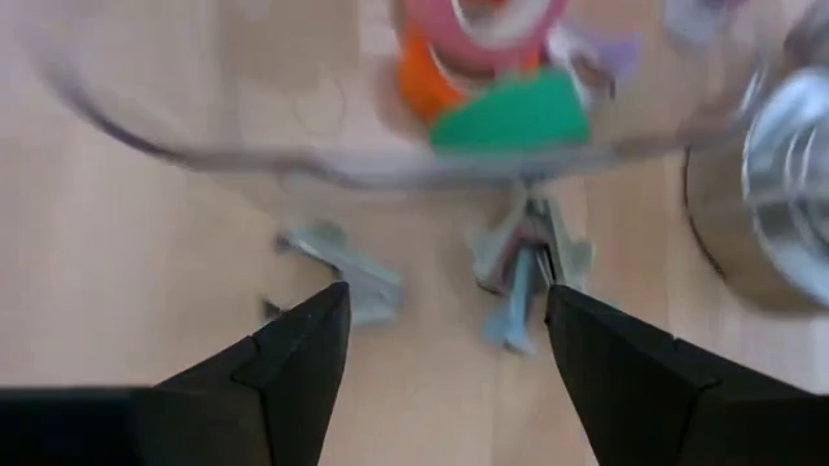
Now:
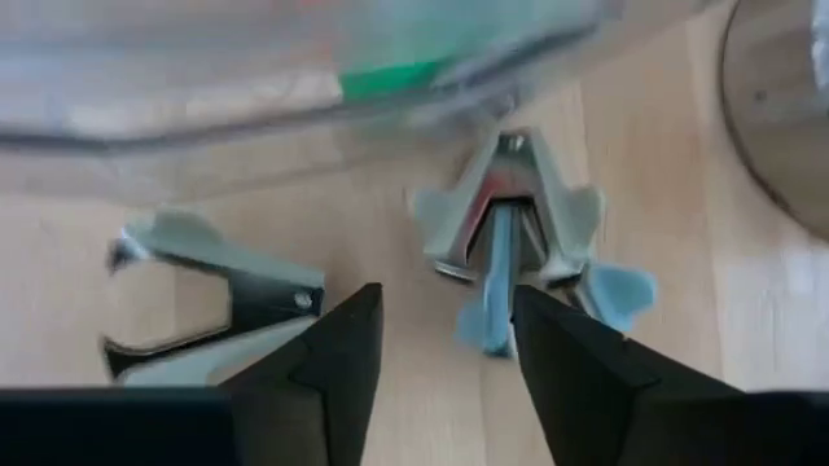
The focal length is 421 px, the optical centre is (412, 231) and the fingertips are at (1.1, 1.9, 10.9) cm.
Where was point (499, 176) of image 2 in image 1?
[526, 226]
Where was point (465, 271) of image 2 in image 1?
[498, 285]
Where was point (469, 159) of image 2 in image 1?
[506, 213]
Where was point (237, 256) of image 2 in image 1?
[354, 255]
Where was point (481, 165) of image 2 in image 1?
[514, 216]
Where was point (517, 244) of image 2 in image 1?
[532, 274]
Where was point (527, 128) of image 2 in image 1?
[547, 197]
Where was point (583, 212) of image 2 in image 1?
[581, 255]
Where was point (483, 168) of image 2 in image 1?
[518, 220]
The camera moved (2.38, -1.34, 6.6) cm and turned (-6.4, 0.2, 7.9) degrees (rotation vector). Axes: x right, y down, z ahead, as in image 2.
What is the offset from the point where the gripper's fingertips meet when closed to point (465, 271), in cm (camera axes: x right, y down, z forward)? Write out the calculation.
Same point in image 1: (498, 285)
Lens distortion: small
With the camera's turn undone = (498, 285) rotated by (6.4, -0.2, -7.9) degrees = (499, 226)
Parallax in y = 226 − 271 = -45 px
Pixels from centre = 226 − 231 = -5 px
Depth = (focal length × move down − pixels from centre × move ahead) / parallax = (421 × (-1.34) − (-5) × 6.6) / (-45) = (-564.14 − (-33)) / (-45) = -531.14 / (-45) = 11.8 cm
Right of the camera = (x − centre x) × depth / focal length = (465 − 412) × 11.8 / 421 = 1.5 cm
Down from the camera = (y − centre y) × depth / focal length = (271 − 231) × 11.8 / 421 = 1.1 cm
Offset = (right, down, depth) − fingertips = (1.5, 1.1, 11.8) − (1.1, 1.9, 10.9) = (0.4, -0.8, 0.9) cm
Between the fingers? maybe
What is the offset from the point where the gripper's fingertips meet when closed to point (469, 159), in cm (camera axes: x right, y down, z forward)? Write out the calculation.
Same point in image 1: (506, 213)
Lens distortion: small
With the camera's turn undone = (506, 213) rotated by (6.4, -0.2, -7.9) degrees = (499, 153)
Parallax in x = 499 − 469 = 30 px
Pixels from centre = 499 − 412 = 87 px
Depth = (focal length × move right − pixels from centre × move ahead) / parallax = (421 × 2.38 − 87 × 6.6) / 30 = (1001.98 − 574.2) / 30 = 427.78 / 30 = 14.3 cm
Right of the camera = (x − centre x) × depth / focal length = (469 − 412) × 14.3 / 421 = 1.9 cm
Down from the camera = (y − centre y) × depth / focal length = (159 − 231) × 14.3 / 421 = -2.4 cm
Offset = (right, down, depth) − fingertips = (1.9, -2.4, 14.3) − (1.1, 1.9, 10.9) = (0.8, -4.3, 3.4) cm
Between the fingers? no
